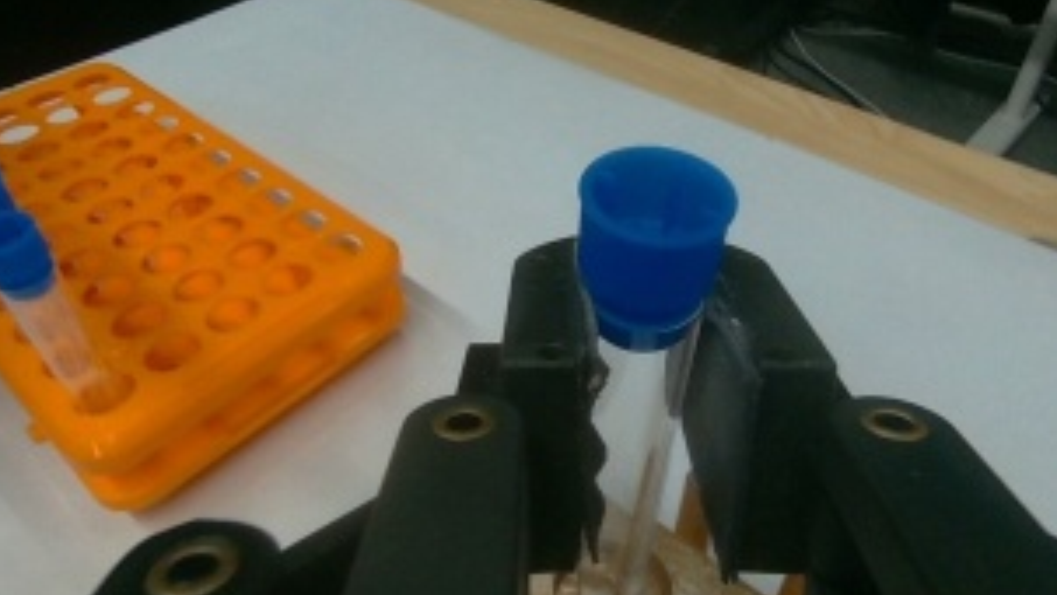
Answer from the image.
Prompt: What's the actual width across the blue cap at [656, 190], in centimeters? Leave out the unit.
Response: 1.3

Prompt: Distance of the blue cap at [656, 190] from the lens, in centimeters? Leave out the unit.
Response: 7.1

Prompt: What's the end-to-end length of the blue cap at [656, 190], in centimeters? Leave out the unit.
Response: 2.0

